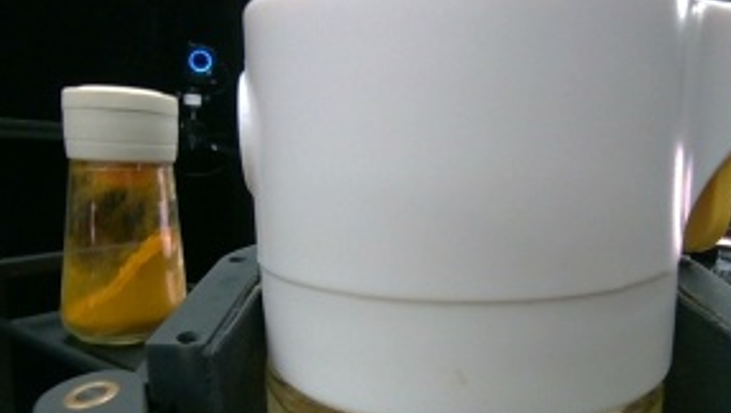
- The spot at (291,144) to the spot at (243,189), how far? Report lengths in m. Roughly is fine. Format: JSON
- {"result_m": 1.3}
- At what distance from the camera does the spot at (215,126) appear? Report lengths in m. Roughly is fine. Format: JSON
- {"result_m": 1.3}
- Quick one: depth of the spot at (233,123)? Report lengths in m. Roughly is fine. Format: JSON
- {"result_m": 1.3}
- the depth at the spot at (166,93)? Report lengths in m. Roughly is fine. Format: JSON
- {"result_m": 1.3}
- Distance of the spot at (510,345) relative to the spot at (166,93)? Report lengths in m. Roughly is fine. Format: JSON
- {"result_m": 1.3}
- Quick one: depth of the spot at (243,189)? Report lengths in m. Roughly is fine. Format: JSON
- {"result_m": 1.4}
- From the spot at (233,123), how far is the spot at (503,14)? Report lengths in m. Roughly is fine. Format: JSON
- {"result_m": 1.3}
